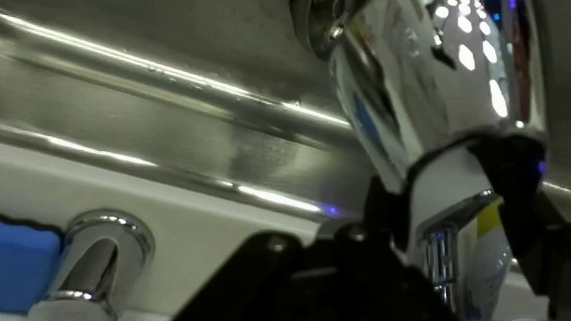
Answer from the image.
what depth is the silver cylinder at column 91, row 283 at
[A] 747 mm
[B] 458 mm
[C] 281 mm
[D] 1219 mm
C
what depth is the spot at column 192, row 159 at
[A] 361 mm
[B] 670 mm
A
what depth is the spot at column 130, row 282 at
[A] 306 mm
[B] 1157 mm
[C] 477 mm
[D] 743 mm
A
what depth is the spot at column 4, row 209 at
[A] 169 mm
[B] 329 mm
B
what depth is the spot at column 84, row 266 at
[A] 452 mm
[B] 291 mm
B
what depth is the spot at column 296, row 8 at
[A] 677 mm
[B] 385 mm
B
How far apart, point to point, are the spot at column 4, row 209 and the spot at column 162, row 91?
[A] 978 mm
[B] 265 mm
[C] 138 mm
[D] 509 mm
C
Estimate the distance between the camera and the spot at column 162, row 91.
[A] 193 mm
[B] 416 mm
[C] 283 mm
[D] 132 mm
B
